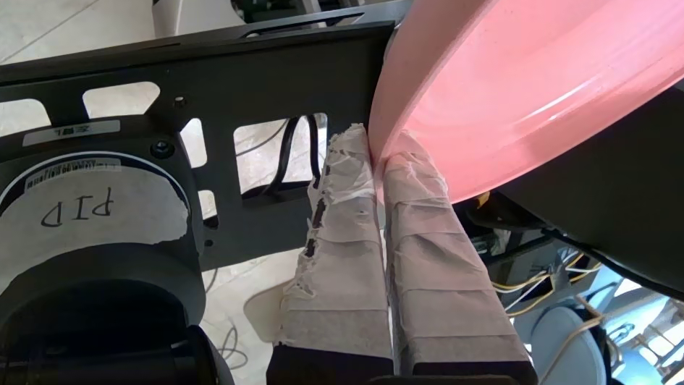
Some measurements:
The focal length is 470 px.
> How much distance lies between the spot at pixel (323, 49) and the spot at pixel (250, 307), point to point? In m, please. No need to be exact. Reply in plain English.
The distance separating the spot at pixel (323, 49) and the spot at pixel (250, 307) is roughly 1.57 m.
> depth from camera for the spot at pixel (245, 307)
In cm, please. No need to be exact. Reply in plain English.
In camera coordinates, the spot at pixel (245, 307) has a depth of 168 cm.
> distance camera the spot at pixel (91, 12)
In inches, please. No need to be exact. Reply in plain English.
In camera coordinates, the spot at pixel (91, 12) has a depth of 37 in.
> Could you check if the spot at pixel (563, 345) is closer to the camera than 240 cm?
yes
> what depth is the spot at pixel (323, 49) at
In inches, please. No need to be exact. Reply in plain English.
From the viewpoint of this photo, the spot at pixel (323, 49) is 9 in away.
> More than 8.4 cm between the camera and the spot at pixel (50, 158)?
yes
